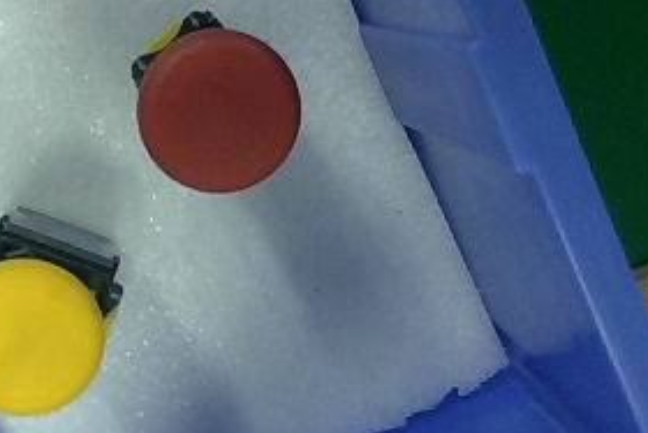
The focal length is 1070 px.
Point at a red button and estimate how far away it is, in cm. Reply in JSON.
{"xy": [221, 100], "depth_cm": 25.0}
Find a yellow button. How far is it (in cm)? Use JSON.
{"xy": [26, 329], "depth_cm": 25.7}
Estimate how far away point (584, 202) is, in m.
0.23
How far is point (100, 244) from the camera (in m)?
0.32
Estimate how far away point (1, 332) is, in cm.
25.7
